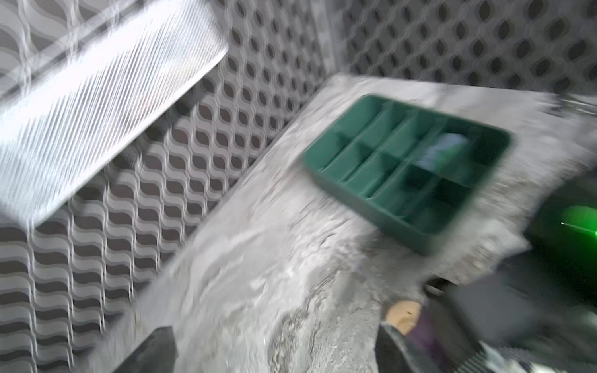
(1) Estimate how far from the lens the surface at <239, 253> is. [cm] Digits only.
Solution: 58.1
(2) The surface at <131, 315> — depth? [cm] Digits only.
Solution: 55.7
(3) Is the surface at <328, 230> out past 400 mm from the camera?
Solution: yep
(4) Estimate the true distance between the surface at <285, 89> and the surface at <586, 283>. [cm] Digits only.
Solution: 72.9
